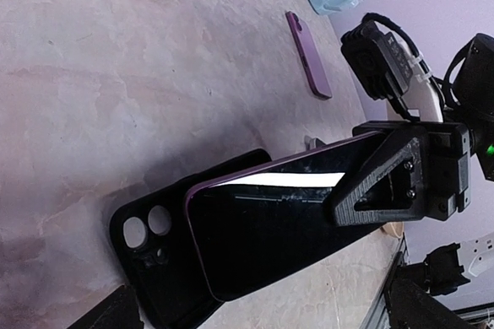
Operator: Measure the sideways offset of the purple phone @ <312, 62> from the jaws.
Robot: right by 79mm
Operator: How far ahead along the tool axis is the purple phone @ <312, 62> from the TCP?
Robot: 393mm
Operator: Vertical misalignment, gripper frame, to the purple phone @ <312, 62>: how much and which way?
Robot: up by 24mm
